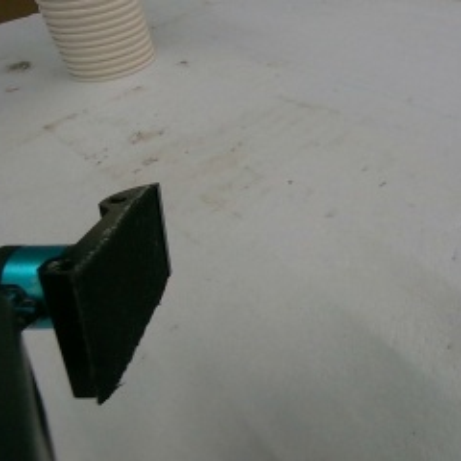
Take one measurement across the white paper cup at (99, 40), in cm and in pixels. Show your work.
Physical size: about 6.9 cm
Edge pixels: (54, 40), (150, 40)
Size in pixels = 150 - 54 = 96 px
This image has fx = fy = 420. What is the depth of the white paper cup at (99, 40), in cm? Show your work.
Distance from the camera = focal length * physical size / size in pixels = 420 * 6.9 / 96 = 30.2 cm
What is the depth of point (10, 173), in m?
0.237
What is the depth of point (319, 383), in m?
0.128
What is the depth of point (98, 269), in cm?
7.4
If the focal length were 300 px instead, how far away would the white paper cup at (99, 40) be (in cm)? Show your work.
Distance from the camera = focal length * physical size / size in pixels = 300 * 6.9 / 96 = 21.6 cm
